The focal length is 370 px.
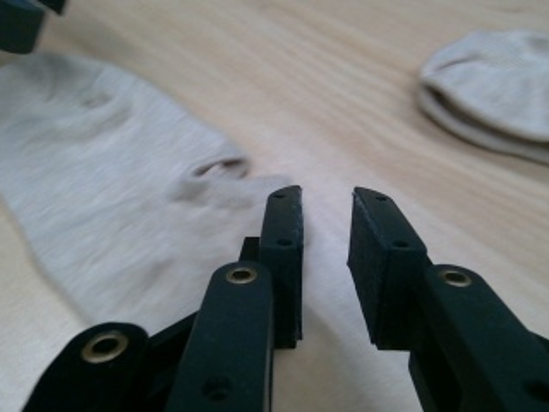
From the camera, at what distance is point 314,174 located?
0.160 m

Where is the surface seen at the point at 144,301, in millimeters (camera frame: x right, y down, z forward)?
(-41, 31, 122)

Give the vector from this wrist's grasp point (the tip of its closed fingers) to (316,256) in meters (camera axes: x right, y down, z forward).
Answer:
(0.000, 0.012, 0.026)

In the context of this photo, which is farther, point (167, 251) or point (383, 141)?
point (383, 141)

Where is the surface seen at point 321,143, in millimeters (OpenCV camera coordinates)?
(22, -29, 170)

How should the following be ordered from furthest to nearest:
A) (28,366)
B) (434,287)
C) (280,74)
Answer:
(280,74)
(28,366)
(434,287)

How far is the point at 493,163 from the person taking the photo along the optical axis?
0.532ft

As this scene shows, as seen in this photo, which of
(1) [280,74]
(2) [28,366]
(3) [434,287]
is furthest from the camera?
(1) [280,74]

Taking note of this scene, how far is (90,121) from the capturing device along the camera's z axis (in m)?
0.177

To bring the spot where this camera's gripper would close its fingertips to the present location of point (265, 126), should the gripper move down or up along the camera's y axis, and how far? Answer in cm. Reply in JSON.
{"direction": "up", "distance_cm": 4.4}

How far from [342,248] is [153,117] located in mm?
106

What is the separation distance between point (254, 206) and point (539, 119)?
127mm

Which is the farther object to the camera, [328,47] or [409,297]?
[328,47]

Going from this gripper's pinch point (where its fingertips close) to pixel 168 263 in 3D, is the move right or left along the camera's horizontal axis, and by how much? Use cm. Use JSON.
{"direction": "left", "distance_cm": 5.1}

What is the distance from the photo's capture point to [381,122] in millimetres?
177

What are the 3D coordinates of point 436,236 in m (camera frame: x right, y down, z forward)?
(0.063, 0.012, 0.142)

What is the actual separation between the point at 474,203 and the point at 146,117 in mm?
150

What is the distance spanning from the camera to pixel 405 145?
0.169 metres

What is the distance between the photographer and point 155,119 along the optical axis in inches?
6.92

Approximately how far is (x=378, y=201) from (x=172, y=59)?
163 millimetres

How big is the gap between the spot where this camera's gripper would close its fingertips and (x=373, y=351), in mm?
44

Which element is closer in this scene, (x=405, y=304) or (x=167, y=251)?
(x=405, y=304)

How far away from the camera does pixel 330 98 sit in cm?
18.7

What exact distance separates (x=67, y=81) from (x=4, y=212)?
73 mm

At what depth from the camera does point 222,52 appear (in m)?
0.211

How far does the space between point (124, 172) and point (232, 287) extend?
0.107m

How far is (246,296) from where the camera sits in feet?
0.211
